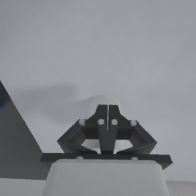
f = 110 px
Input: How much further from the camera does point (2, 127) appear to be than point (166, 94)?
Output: 62.6 inches.
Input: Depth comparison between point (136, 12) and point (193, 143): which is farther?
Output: Point (193, 143).
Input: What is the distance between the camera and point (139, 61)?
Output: 5.4 inches.
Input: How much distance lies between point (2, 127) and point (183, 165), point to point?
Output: 84.8 inches.
